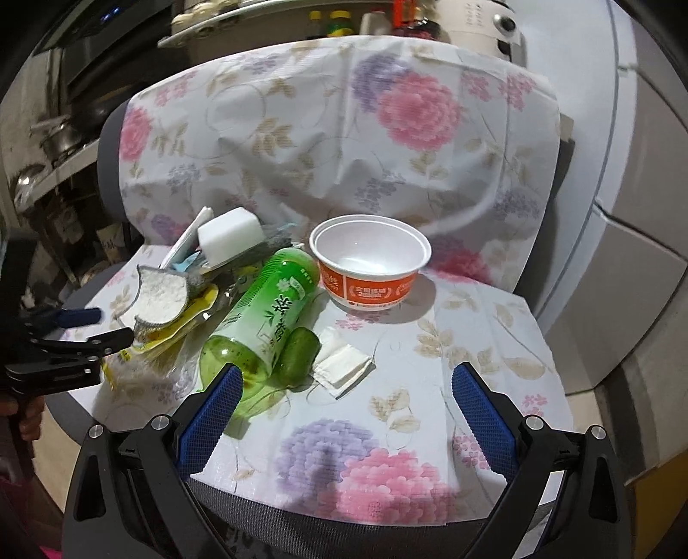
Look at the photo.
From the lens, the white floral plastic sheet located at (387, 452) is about 19.3 cm away.
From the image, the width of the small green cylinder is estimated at 3.2 cm.
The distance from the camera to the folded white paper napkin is 25.2 cm.
